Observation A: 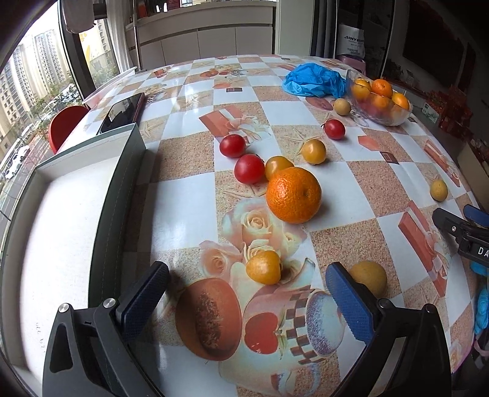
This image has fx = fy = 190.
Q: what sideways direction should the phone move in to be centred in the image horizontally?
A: right
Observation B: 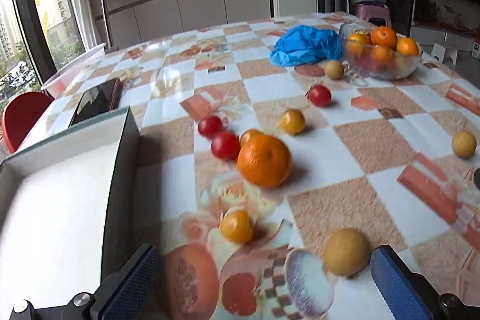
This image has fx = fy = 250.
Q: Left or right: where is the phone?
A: left
